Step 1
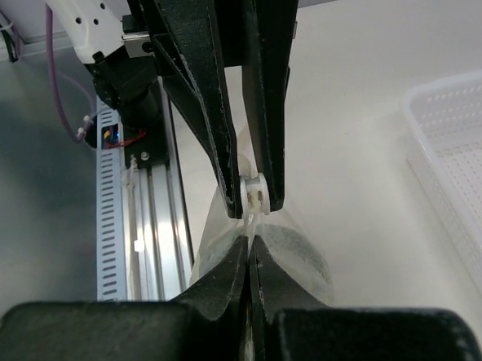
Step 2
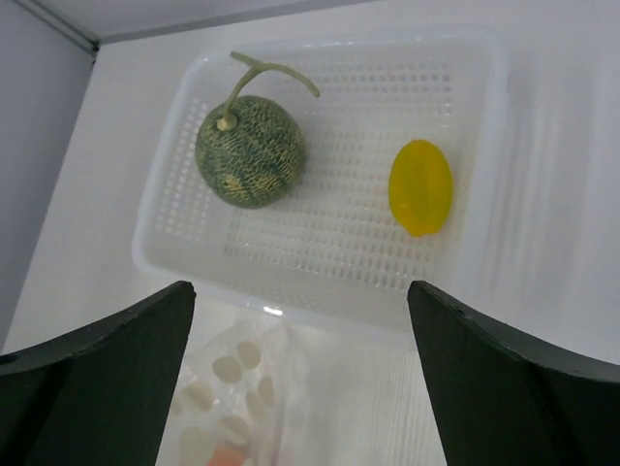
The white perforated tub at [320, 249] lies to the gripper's right.
